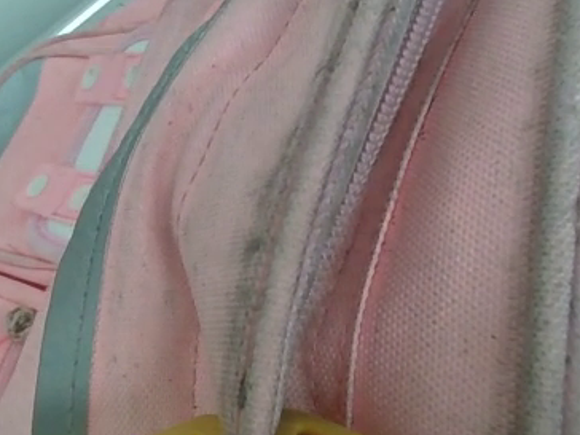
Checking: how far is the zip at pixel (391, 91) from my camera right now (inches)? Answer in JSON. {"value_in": 3.6}
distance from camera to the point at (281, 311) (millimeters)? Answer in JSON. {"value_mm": 81}
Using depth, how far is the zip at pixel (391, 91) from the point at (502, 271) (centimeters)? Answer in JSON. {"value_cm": 3.0}
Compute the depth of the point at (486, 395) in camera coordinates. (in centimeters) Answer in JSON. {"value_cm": 8.3}
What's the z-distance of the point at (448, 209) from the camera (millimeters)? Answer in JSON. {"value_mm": 93}
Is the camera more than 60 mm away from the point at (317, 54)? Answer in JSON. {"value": true}
